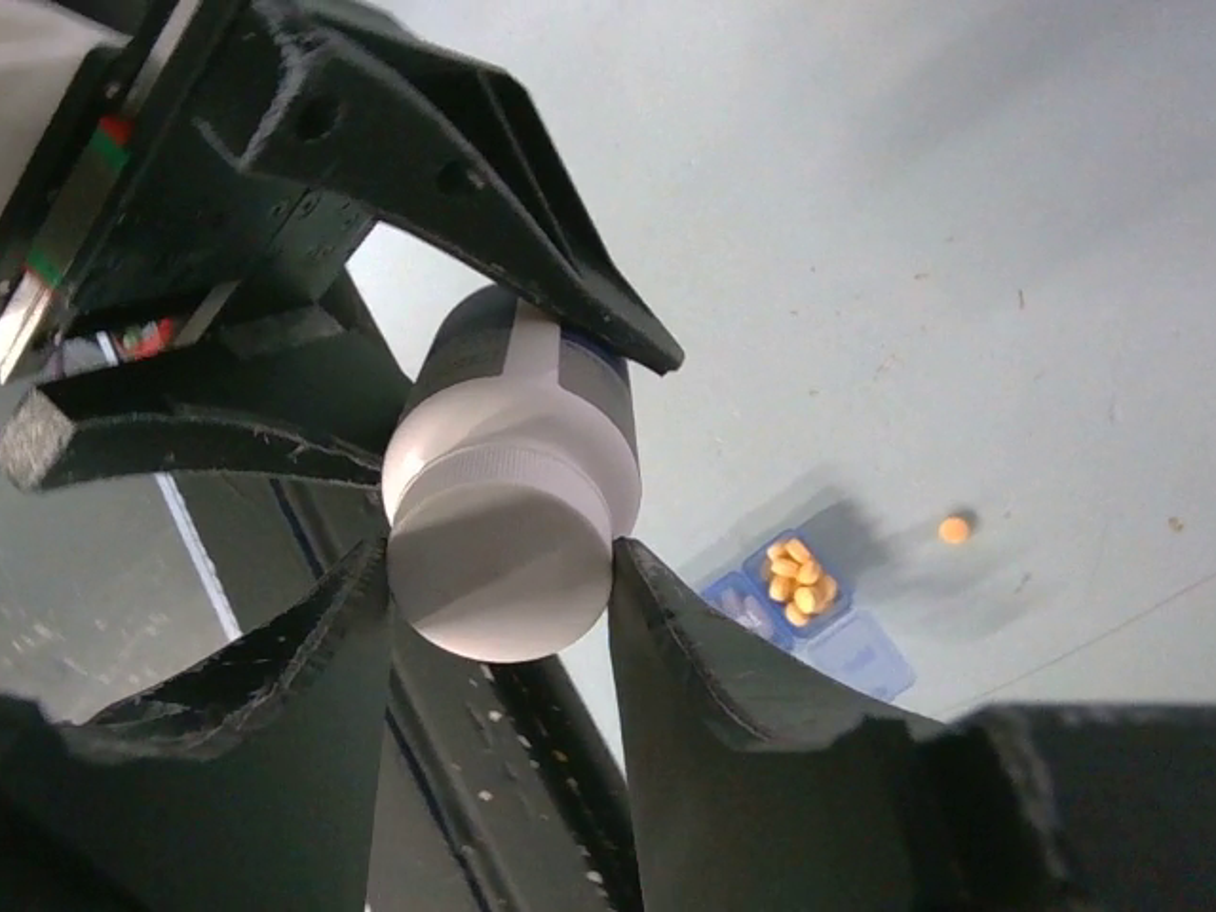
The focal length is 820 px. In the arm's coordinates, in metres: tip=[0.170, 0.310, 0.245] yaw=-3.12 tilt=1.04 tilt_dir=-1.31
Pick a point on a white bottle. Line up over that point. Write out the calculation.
White bottle: pixel (513, 456)
Going straight down, the gripper lands at: (503, 553)
Gap right in the picture ≈ 0.008 m
Gap up in the picture ≈ 0.016 m
Picture right, in the arm's axes = (cos(yaw), sin(yaw)) = (cos(-3.12), sin(-3.12)) = (-1.000, -0.022)
Picture up, in the arm's axes = (-sin(yaw), cos(yaw)) = (0.022, -1.000)
Move = gap right × picture right + gap up × picture up = 0.008 × (-1.000, -0.022) + 0.016 × (0.022, -1.000) = (-0.008, -0.016) m
Goal = tip + move = (0.170, 0.310) + (-0.008, -0.016) = (0.162, 0.294) m
Distance to move = √((-0.008)² + (-0.016)²) = 0.018 m
Already lined up (within 0.02 m)? 0.018 < 0.02, so yes
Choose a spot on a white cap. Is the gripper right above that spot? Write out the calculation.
White cap: pixel (502, 517)
Going straight down, the gripper lands at: (503, 553)
Gap right in the picture ≈ 0.007 m
Gap up in the picture ≈ 0.006 m
Picture right, in the arm's axes = (cos(yaw), sin(yaw)) = (cos(-3.12), sin(-3.12)) = (-1.000, -0.022)
Picture up, in the arm's axes = (-sin(yaw), cos(yaw)) = (0.022, -1.000)
Move = gap right × picture right + gap up × picture up = 0.007 × (-1.000, -0.022) + 0.006 × (0.022, -1.000) = (-0.007, -0.006) m
Goal = tip + move = (0.170, 0.310) + (-0.007, -0.006) = (0.163, 0.304) m
Distance to move = √((-0.007)² + (-0.006)²) = 0.009 m
Lined up (within 0.02 m)? 0.009 < 0.02, so yes
